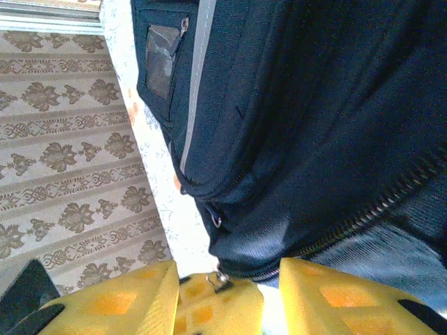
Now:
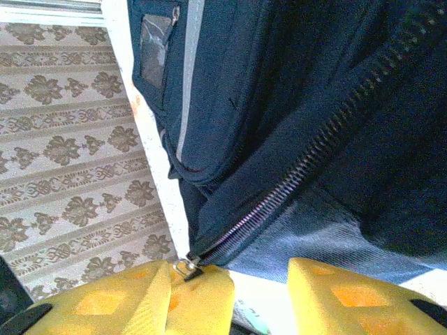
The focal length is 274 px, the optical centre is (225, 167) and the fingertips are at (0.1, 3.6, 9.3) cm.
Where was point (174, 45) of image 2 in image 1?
[182, 55]
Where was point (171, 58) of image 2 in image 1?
[178, 69]
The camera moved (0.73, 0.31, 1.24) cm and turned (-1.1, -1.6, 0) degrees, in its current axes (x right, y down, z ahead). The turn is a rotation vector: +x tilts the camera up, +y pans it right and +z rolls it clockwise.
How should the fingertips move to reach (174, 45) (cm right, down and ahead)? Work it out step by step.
In image 1: (182, 55)
Lens distortion: too large to triangulate
Depth by eye ≈ 28.5 cm
Right of the camera = (x - centre x) × depth / focal length = (174 - 225) × 28.5 / 274 = -5.3 cm
Down from the camera = (y - centre y) × depth / focal length = (45 - 167) × 28.5 / 274 = -12.7 cm
From the fingertips = (right, down, depth) - fingertips = (-5.3, -12.7, 28.5) - (0.1, 3.6, 9.3) = (-5.4, -16.3, 19.2) cm
Between the fingers? no
